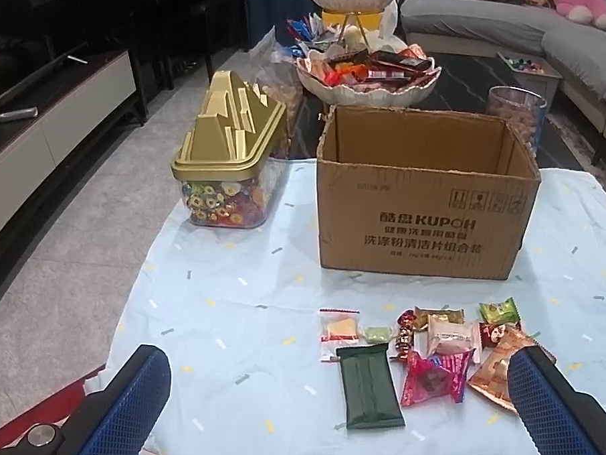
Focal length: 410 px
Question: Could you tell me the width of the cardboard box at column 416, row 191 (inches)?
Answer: 9.0 inches.

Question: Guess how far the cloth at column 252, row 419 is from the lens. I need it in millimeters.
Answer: 356 millimeters.

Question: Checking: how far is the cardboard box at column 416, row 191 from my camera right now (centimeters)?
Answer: 41.0 centimeters.

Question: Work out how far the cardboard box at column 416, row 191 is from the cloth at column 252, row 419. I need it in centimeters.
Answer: 27.5 centimeters.

